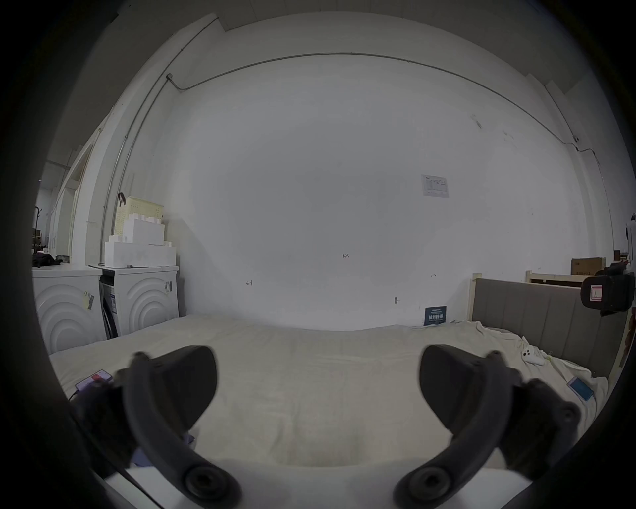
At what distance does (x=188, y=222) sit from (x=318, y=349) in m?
1.36

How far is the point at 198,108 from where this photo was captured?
1340 mm

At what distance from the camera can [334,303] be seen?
1.16m

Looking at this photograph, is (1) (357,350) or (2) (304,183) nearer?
(1) (357,350)

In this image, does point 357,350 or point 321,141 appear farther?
point 321,141

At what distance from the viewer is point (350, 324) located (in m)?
1.14

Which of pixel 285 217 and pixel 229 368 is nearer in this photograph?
pixel 229 368

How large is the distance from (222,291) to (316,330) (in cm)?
73.3

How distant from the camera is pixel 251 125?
125.5 cm

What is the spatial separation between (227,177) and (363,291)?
1296mm

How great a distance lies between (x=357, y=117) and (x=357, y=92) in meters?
0.32

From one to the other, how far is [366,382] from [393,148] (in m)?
1.42

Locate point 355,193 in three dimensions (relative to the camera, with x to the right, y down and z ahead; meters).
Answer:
(0.245, -0.402, 1.175)

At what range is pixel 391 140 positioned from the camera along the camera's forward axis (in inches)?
45.82

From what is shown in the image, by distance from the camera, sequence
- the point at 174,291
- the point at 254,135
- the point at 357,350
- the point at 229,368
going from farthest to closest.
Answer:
the point at 254,135
the point at 174,291
the point at 357,350
the point at 229,368

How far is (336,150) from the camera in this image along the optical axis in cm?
119.3

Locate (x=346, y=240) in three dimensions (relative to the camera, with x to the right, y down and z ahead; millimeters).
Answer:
(175, -92, 1171)

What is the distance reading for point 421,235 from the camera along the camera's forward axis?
1.13 m

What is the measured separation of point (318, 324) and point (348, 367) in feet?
1.76

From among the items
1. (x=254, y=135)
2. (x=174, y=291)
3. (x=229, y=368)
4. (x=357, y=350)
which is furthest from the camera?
(x=254, y=135)

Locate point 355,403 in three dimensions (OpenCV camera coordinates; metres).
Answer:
(0.107, 0.431, 0.426)

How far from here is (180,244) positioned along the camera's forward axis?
129.2cm

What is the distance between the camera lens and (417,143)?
1147 millimetres
